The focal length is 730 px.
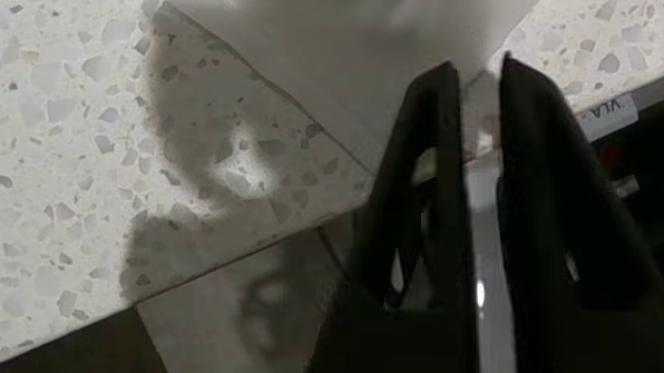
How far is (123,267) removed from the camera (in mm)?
162

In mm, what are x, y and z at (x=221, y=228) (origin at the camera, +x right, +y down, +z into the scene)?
(-23, 8, 160)

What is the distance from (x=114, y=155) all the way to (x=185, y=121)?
0.016m

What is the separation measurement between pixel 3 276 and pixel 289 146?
0.065 m

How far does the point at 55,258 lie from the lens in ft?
0.530

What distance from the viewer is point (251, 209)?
6.28 inches

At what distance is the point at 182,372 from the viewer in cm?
108.3

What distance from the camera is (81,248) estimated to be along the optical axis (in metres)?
0.161

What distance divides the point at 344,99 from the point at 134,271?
0.058 meters

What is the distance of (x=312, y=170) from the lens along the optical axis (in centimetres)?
15.8

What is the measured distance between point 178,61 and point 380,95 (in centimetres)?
4.2

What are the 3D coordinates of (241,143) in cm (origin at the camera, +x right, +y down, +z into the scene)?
(-1.9, -1.0, 15.7)

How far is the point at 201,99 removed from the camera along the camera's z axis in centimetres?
15.5

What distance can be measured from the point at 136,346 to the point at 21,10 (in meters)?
0.940

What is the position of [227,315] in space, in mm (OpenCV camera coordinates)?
(-143, 179, 1070)

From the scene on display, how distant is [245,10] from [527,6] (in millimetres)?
59

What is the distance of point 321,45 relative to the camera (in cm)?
14.8

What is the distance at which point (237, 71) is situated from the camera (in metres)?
0.154
